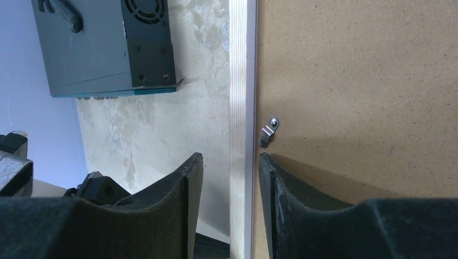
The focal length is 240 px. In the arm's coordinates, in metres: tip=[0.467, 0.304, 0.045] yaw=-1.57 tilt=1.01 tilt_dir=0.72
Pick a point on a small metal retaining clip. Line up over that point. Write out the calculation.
Small metal retaining clip: at (267, 132)
Spot straight below the gripper: (242, 154)
Gap right in the picture ≈ 0.014 m
Gap up in the picture ≈ 0.016 m
Picture right, in the arm's axes = (cos(yaw), sin(yaw)) = (cos(-1.57), sin(-1.57)) = (0.001, -1.000)
Picture up, in the arm's axes = (-sin(yaw), cos(yaw)) = (1.000, 0.001)
Move = gap right * picture right + gap up * picture up = 0.014 * (0.001, -1.000) + 0.016 * (1.000, 0.001) = (0.016, -0.014) m
New position = tip + move = (0.467, 0.304) + (0.016, -0.014) = (0.483, 0.290) m
Distance to move = sqrt(0.016^2 + (-0.014)^2) = 0.021 m
Lined up before moving (within 0.02 m)? 0.021 >= 0.02, so no
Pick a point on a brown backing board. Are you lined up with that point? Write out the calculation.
Brown backing board: at (356, 81)
Spot straight below the gripper: (242, 154)
Gap right in the picture ≈ 0.064 m
Gap up in the picture ≈ 0.047 m
Picture right, in the arm's axes = (cos(yaw), sin(yaw)) = (cos(-1.57), sin(-1.57)) = (0.001, -1.000)
Picture up, in the arm's axes = (-sin(yaw), cos(yaw)) = (1.000, 0.001)
Move = gap right * picture right + gap up * picture up = 0.064 * (0.001, -1.000) + 0.047 * (1.000, 0.001) = (0.047, -0.064) m
New position = tip + move = (0.467, 0.304) + (0.047, -0.064) = (0.514, 0.240) m
Distance to move = sqrt(0.047^2 + (-0.064)^2) = 0.079 m
Lined up (within 0.02 m)? 0.079 >= 0.02, so no
